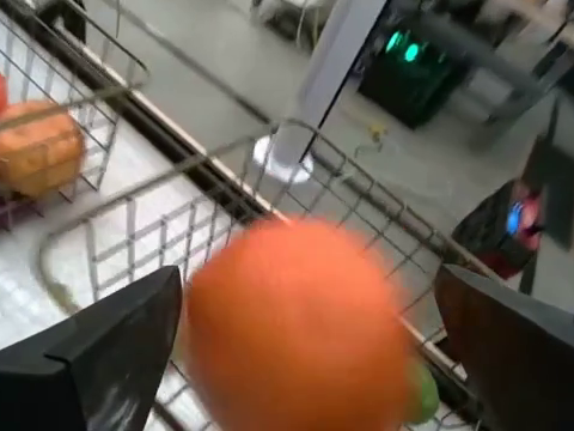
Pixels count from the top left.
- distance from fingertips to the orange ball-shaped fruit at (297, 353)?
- 2.3 centimeters
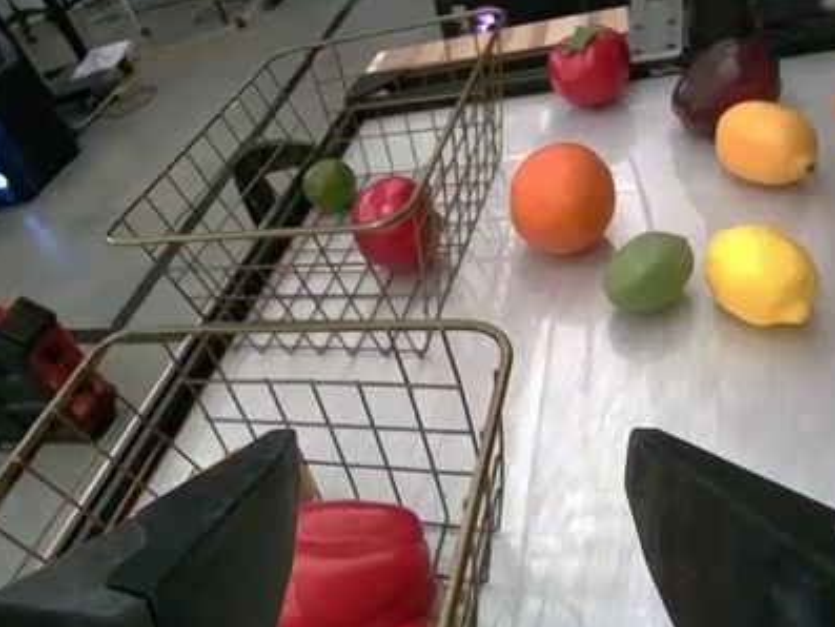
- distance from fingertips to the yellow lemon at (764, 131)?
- 44.4 centimeters
